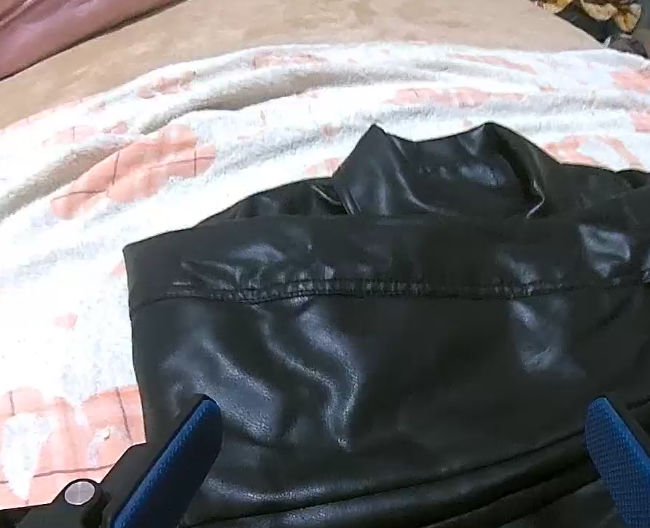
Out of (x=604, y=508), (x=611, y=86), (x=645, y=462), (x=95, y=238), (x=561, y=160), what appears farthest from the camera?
(x=611, y=86)

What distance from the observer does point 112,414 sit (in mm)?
210

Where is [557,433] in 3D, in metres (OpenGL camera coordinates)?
(0.099, -0.075, -0.166)

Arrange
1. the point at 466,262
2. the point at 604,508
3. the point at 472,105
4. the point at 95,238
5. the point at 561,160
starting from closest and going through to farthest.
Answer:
the point at 604,508
the point at 466,262
the point at 95,238
the point at 561,160
the point at 472,105

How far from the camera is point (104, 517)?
6.7 centimetres

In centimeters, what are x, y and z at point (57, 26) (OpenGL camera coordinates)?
(-51.3, 42.9, -63.3)

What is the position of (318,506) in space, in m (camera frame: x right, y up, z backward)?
(-0.005, -0.090, -0.150)

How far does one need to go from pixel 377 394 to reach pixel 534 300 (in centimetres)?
10.9

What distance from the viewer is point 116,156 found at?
0.35m

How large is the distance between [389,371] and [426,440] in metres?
0.04

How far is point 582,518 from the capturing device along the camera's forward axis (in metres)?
0.16

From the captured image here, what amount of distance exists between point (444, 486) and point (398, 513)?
0.02 metres

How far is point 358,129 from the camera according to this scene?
40.1cm

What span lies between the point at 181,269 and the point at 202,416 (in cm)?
14.4

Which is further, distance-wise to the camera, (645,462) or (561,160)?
(561,160)

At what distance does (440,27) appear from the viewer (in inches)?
28.04

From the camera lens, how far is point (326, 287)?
8.77 inches

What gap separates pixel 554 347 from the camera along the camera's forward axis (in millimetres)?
209

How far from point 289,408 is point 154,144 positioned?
28.5 cm

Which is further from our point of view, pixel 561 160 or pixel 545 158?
pixel 561 160

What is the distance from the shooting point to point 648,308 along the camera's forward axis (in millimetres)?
227

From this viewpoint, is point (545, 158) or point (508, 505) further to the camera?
point (545, 158)

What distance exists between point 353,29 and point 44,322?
0.63m
